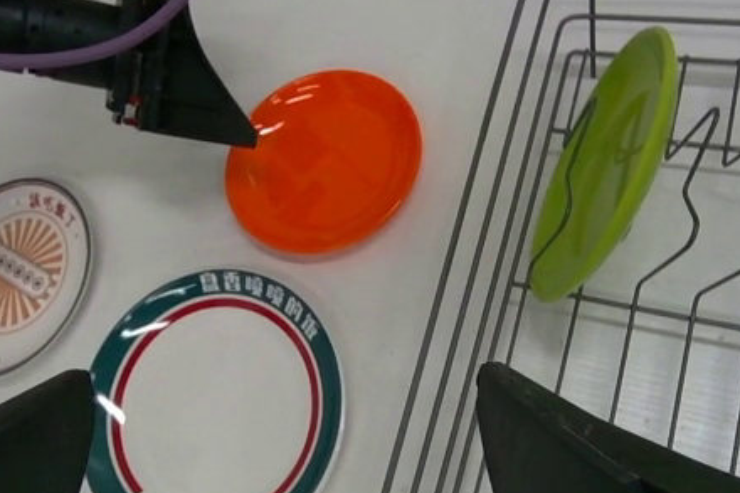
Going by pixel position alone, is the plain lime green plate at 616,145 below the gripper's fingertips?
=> No
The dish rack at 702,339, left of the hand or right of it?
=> Right
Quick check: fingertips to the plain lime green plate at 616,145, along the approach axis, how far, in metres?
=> 0.189 metres
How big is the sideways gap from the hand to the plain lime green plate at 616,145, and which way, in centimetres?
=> Right: 16.1 centimetres
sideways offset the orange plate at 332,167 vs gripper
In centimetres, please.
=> Right: 2.5 centimetres
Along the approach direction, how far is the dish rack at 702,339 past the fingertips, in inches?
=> 5.6 inches
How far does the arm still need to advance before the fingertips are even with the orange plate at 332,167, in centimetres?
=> 30.9 centimetres
